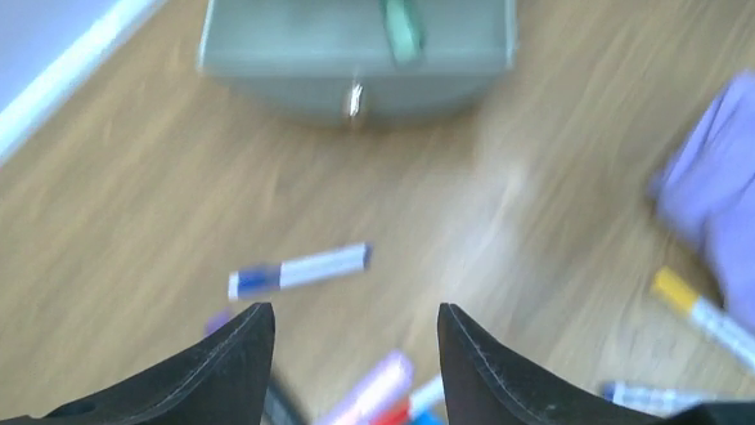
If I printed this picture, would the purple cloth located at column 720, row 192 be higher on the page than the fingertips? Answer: Yes.
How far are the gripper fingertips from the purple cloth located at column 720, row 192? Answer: 32.9 centimetres.
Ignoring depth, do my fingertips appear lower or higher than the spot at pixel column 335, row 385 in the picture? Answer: Higher.
